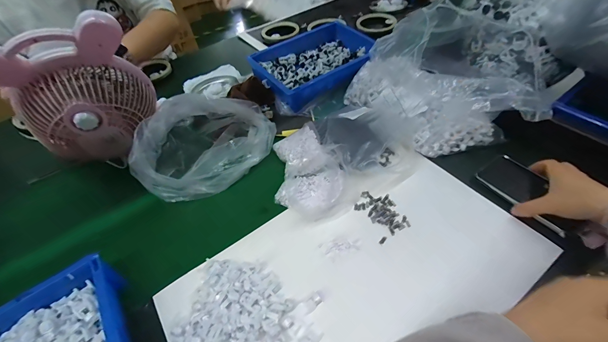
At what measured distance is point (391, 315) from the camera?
44.6 cm

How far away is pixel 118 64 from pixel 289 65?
400mm

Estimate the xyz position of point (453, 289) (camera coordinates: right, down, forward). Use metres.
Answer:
(0.228, 0.181, 0.434)

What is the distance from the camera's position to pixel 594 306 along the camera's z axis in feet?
0.804

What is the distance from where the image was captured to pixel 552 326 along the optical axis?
0.803ft

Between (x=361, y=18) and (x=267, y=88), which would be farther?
(x=361, y=18)

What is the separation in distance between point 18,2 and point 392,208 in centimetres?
105.1

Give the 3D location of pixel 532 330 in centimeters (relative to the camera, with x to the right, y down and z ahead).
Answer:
(20.0, 13.9, 24.9)

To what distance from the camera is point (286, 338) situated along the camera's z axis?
14.00 inches

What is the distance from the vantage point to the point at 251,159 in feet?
1.798

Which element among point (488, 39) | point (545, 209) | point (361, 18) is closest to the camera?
point (545, 209)

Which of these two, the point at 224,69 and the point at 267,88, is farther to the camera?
the point at 224,69

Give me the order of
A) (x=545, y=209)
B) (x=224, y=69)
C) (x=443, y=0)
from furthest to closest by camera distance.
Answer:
(x=224, y=69)
(x=443, y=0)
(x=545, y=209)

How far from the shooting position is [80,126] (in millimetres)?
479

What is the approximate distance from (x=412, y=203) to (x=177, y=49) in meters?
2.374

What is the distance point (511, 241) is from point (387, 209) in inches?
7.31

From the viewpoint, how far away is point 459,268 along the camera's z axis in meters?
0.440

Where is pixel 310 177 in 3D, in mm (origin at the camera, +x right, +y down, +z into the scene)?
(13, 13, 539)

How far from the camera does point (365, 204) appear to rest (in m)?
0.482

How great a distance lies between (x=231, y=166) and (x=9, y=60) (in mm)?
366

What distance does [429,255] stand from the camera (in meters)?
0.460

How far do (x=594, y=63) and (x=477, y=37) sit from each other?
0.195 m

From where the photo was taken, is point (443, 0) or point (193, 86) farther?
point (193, 86)
